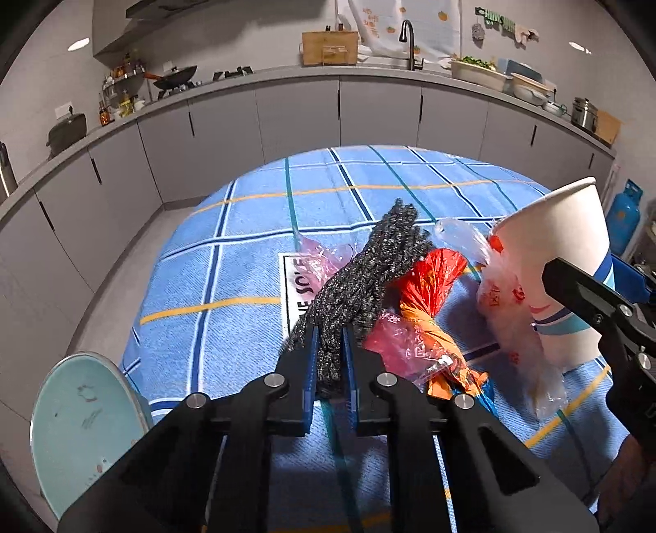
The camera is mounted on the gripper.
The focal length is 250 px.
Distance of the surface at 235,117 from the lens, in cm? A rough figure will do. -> 110 cm.
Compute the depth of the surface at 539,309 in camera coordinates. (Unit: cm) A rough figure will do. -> 9 cm.
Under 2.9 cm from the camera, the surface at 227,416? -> No.
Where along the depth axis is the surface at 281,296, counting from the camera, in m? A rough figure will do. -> 0.19 m.
